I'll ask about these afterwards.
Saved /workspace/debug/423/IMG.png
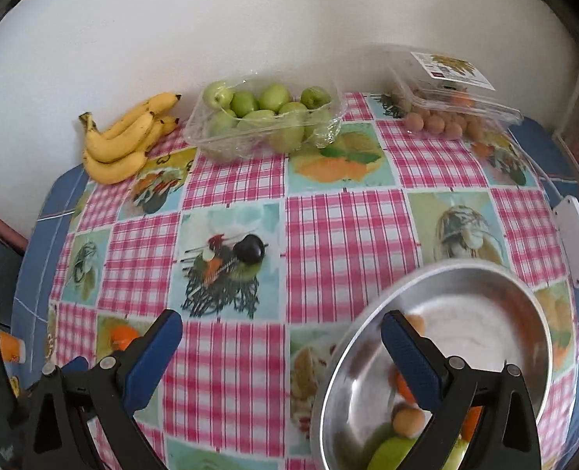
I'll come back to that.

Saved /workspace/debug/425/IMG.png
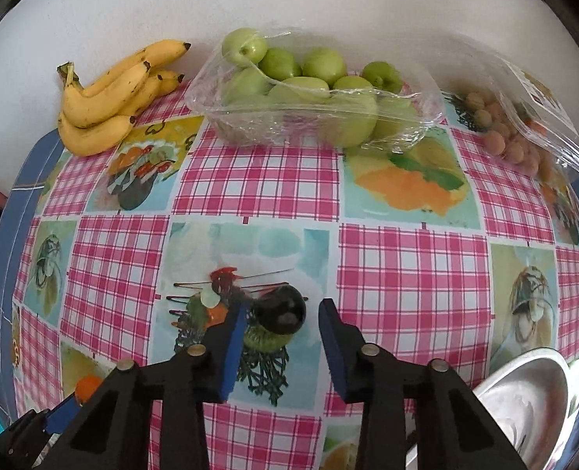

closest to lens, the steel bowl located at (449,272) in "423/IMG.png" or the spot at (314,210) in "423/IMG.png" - The steel bowl located at (449,272) in "423/IMG.png"
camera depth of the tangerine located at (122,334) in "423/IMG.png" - 179 mm
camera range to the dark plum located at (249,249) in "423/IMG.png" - 207 mm
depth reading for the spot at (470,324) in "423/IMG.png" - 159 mm
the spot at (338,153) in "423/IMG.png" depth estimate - 264 mm
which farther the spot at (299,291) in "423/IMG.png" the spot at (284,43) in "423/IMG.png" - The spot at (284,43) in "423/IMG.png"
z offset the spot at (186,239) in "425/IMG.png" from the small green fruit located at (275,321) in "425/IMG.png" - 40 mm
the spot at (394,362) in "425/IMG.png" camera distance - 68 mm
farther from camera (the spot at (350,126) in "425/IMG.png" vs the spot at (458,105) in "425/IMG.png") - The spot at (458,105) in "425/IMG.png"
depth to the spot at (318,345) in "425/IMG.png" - 132 mm
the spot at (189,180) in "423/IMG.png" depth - 286 mm
